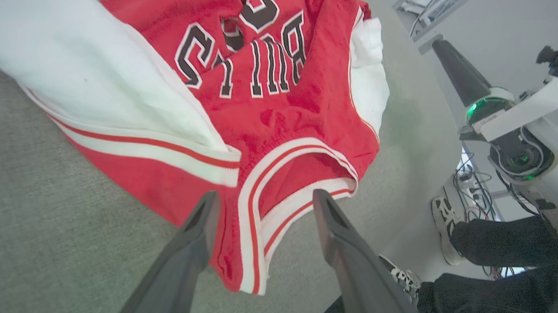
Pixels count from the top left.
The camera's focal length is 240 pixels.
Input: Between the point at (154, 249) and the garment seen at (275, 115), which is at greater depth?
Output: The garment seen at (275, 115)
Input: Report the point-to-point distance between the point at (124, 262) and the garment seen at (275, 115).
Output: 5.6 in
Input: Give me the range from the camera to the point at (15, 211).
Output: 4.3 in
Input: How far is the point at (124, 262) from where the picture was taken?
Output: 5.1 in
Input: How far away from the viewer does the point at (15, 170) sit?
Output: 4.4 in
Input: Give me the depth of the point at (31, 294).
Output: 4.1 in
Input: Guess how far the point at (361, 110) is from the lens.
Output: 11.5 in
